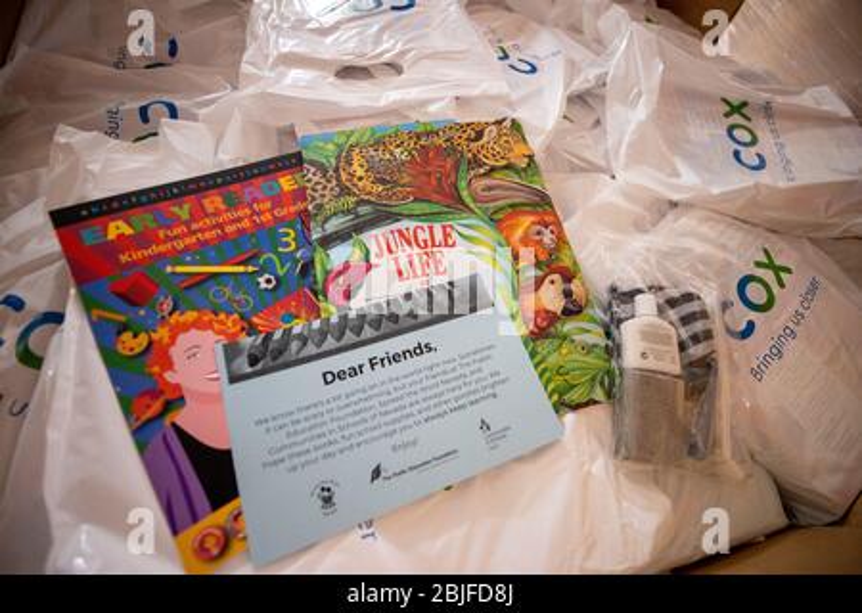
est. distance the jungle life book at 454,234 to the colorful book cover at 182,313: 183 millimeters
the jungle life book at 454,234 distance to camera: 415 millimeters
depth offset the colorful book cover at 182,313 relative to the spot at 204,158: -65 millimeters
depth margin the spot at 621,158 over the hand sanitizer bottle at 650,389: 97 millimeters
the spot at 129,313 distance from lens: 365 millimeters
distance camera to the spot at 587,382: 387 millimeters
